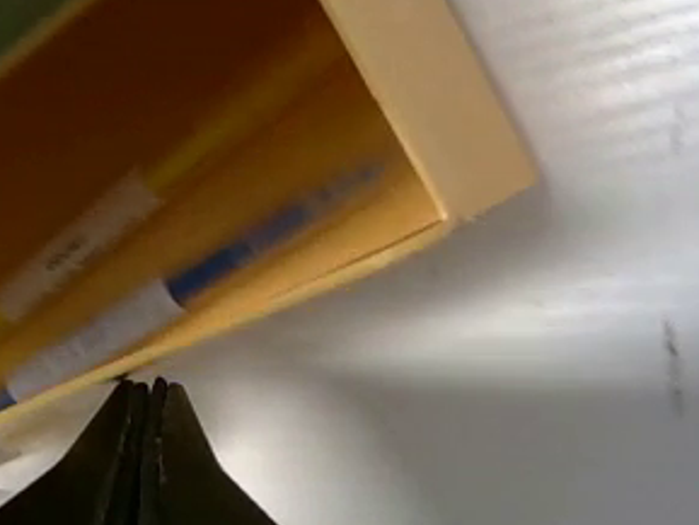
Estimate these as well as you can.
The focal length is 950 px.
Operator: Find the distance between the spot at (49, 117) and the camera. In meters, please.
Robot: Somewhere near 0.19m.
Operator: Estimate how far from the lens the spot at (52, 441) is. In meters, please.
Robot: 0.21m, roughly.
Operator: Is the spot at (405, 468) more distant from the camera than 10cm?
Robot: yes
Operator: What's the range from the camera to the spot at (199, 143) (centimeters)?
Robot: I'd estimate 18cm.
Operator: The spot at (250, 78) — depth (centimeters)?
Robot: Looks like 18cm.
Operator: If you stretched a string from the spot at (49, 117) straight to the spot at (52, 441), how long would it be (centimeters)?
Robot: ~7cm
